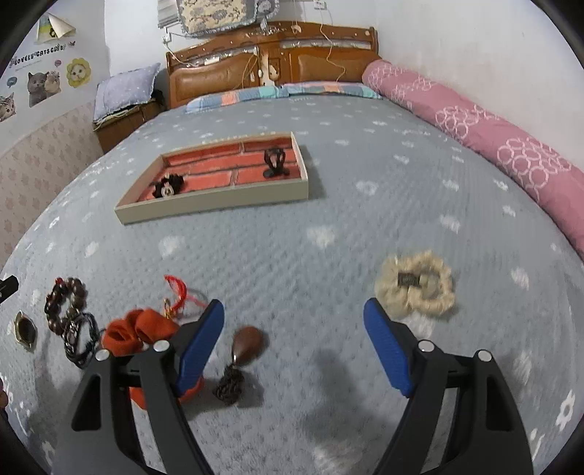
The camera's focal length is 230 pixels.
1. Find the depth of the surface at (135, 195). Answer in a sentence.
The distance from the camera to the surface at (135, 195) is 0.358 metres.
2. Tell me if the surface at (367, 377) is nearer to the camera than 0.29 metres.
yes
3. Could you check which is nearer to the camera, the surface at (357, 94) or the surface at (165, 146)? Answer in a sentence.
When the surface at (357, 94) and the surface at (165, 146) are compared by distance to the camera, the closer is the surface at (165, 146).
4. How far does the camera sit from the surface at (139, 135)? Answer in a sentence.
The scene depth at the surface at (139, 135) is 0.919 metres.
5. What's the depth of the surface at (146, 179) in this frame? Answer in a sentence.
As far as I can tell, the surface at (146, 179) is 0.399 metres from the camera.
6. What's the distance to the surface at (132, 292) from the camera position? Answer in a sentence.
The z-distance from the camera to the surface at (132, 292) is 0.215 metres.
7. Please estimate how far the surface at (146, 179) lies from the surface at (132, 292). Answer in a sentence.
A straight line from the surface at (146, 179) to the surface at (132, 292) would be 0.295 metres long.
